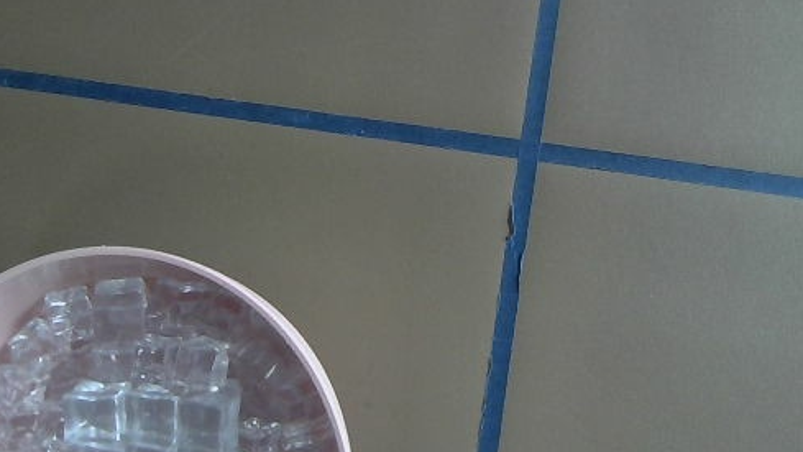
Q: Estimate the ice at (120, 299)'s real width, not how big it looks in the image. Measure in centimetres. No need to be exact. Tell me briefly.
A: I'd say 2 cm.
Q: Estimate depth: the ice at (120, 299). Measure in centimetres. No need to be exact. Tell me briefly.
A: Its depth is about 35 cm.
